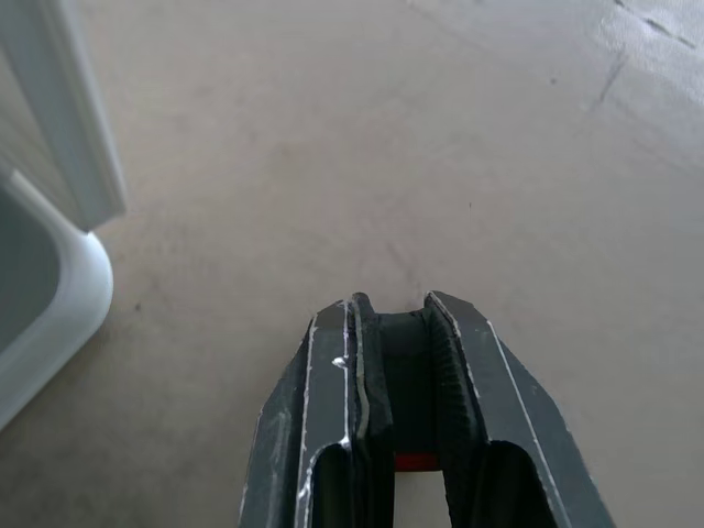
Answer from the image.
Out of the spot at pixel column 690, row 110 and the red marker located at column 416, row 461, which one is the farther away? I'd go with the spot at pixel column 690, row 110.
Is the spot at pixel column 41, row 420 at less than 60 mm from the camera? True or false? false
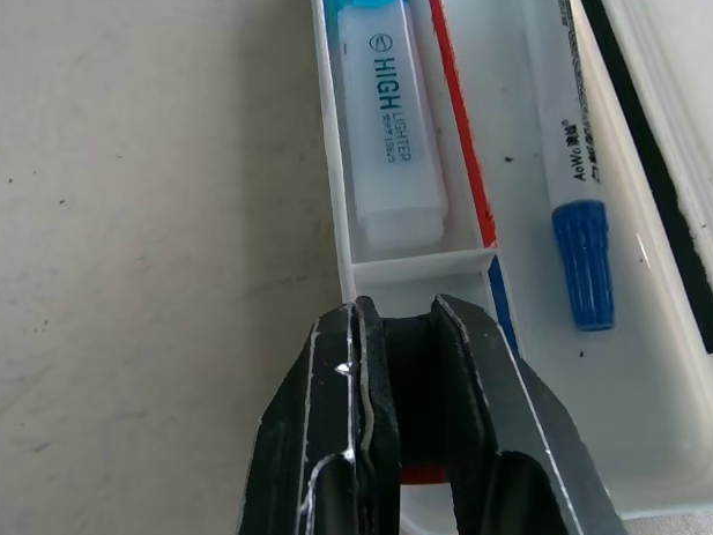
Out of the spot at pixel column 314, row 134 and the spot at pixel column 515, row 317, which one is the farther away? I'd go with the spot at pixel column 314, row 134.
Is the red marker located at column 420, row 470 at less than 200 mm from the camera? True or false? true
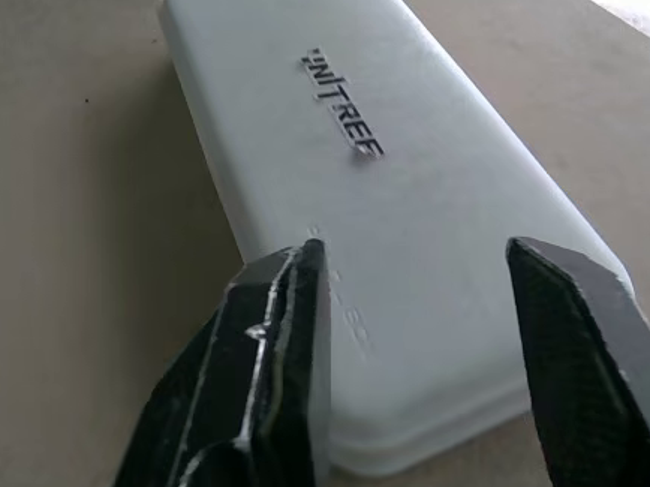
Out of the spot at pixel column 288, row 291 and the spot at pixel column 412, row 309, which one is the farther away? I'd go with the spot at pixel column 412, row 309.
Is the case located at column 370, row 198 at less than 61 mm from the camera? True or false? false
